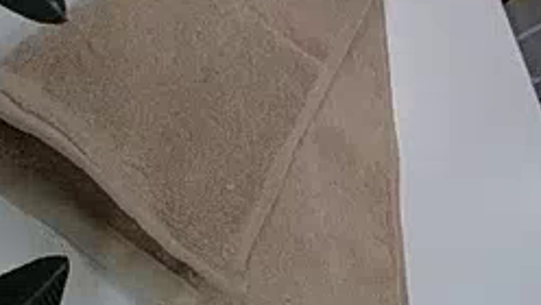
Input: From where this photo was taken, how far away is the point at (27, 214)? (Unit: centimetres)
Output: 23.0 centimetres
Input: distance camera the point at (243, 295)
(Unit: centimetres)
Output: 26.4 centimetres
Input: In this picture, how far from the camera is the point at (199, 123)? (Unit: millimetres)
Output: 296 millimetres
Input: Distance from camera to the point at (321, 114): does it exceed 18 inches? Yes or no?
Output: no
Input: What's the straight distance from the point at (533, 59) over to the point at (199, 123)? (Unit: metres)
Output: 2.378 metres
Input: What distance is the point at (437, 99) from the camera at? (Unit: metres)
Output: 0.445 metres
